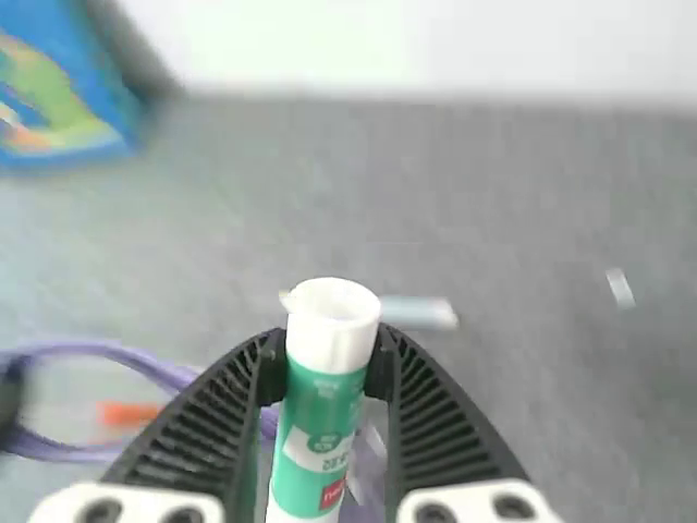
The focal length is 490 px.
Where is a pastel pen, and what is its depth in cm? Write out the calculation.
Position in the image: (414, 312)
Endpoints: (418, 329), (419, 296)
Apparent size = sqrt((419 - 418)^2 + (329 - 296)^2) = 33 px
Real size: about 2.8 cm
Depth = focal length * real size / apparent size = 490 * 2.8 / 33 = 41.6 cm
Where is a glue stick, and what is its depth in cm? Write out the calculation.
Position in the image: (321, 404)
Endpoints: (283, 399), (362, 404)
Apparent size = sqrt((362 - 283)^2 + (404 - 399)^2) = 79 px
Real size: about 2.1 cm
Depth = focal length * real size / apparent size = 490 * 2.1 / 79 = 13.0 cm
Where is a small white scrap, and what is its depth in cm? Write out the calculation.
Position in the image: (620, 286)
Endpoints: (612, 269), (628, 307)
Apparent size = sqrt((628 - 612)^2 + (307 - 269)^2) = 41 px
Real size: about 3.2 cm
Depth = focal length * real size / apparent size = 490 * 3.2 / 41 = 38.2 cm
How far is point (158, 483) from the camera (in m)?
0.081
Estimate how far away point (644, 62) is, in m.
0.442
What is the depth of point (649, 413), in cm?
32.9
